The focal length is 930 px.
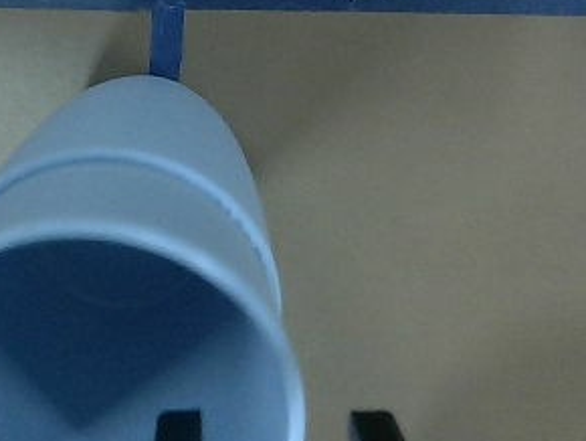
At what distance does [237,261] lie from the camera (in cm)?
17.8

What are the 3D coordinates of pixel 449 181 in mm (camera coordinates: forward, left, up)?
(310, -51, 13)

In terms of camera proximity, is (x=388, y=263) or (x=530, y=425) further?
(x=530, y=425)

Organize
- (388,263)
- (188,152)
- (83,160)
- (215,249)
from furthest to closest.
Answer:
(388,263) > (188,152) > (83,160) > (215,249)

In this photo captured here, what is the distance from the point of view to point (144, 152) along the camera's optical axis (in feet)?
0.68

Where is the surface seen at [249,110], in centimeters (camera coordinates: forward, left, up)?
(29.9, 1.4, 3.5)

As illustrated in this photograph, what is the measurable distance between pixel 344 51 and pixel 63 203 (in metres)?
0.14

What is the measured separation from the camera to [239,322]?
0.25 metres

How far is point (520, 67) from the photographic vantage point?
0.963 ft

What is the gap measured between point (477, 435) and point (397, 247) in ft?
0.27

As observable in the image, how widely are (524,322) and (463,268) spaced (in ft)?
0.10

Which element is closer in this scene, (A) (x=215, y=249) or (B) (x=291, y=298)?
(A) (x=215, y=249)

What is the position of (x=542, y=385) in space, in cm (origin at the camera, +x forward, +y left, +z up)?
(34.3, -8.7, -5.7)

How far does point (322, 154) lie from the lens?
0.30m

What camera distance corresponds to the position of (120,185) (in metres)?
0.18

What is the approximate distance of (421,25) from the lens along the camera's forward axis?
288 mm

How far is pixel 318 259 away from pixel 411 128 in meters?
0.06

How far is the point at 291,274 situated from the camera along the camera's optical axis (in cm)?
32.4

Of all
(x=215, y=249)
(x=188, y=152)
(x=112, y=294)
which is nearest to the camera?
(x=215, y=249)

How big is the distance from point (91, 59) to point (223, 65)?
42mm

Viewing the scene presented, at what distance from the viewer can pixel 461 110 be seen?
29.9cm

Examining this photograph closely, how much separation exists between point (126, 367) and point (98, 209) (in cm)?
9.3

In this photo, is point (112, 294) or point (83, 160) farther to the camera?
point (112, 294)
